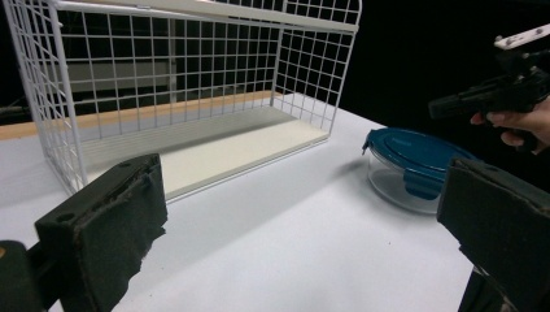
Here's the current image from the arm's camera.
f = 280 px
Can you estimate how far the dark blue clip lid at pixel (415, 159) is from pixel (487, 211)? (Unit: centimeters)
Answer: around 31.1 cm
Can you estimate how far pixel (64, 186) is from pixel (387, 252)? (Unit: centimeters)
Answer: around 35.8 cm
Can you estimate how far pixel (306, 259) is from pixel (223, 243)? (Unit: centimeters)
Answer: around 8.1 cm
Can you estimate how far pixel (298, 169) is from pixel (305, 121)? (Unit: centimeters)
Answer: around 20.8 cm
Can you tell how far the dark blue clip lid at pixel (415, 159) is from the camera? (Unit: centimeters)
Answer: around 35.7 cm
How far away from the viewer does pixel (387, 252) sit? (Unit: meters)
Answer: around 0.294 m
